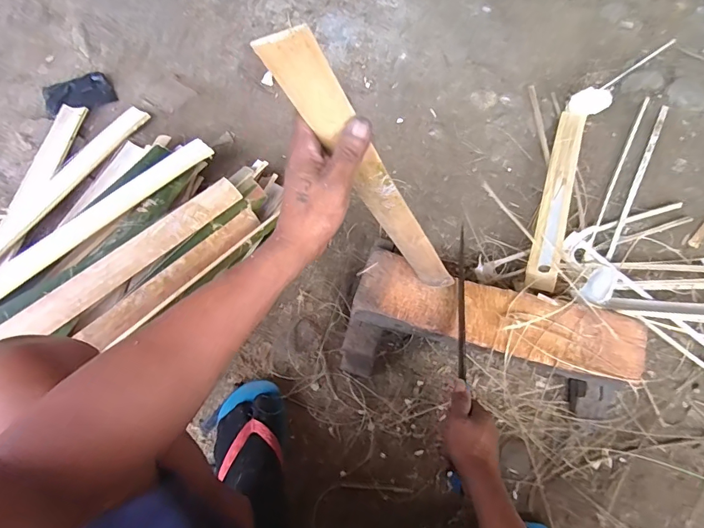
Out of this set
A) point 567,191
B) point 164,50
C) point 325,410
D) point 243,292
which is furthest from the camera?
point 164,50

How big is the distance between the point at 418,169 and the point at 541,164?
0.855 ft

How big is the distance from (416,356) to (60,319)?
1.745 ft

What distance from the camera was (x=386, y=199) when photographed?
45.1 centimetres

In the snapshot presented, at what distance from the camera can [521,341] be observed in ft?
2.174

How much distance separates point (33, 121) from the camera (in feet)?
2.857

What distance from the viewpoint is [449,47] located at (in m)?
1.014

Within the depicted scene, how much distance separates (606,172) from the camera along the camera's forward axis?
3.047 feet

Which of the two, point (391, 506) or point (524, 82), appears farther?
point (524, 82)

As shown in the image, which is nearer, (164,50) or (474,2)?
(164,50)

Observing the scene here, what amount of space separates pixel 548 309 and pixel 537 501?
0.293 m

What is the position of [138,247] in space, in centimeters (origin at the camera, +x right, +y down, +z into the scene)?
(-31.1, -2.5, 63.2)

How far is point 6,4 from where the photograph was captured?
1029 mm

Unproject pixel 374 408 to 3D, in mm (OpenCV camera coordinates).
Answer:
(36, 233, 700)

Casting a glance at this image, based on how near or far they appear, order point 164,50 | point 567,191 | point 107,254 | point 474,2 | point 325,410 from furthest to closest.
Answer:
point 474,2, point 164,50, point 567,191, point 325,410, point 107,254

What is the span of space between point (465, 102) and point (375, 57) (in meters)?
0.238

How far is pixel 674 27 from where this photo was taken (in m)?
1.099

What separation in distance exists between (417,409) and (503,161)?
0.553 metres

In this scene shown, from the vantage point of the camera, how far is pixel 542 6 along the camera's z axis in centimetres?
111.9

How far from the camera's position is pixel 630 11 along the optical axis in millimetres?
1114

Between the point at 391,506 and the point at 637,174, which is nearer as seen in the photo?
the point at 391,506

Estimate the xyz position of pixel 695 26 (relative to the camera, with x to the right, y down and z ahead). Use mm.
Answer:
(867, -598, 1093)

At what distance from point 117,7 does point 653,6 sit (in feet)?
4.396
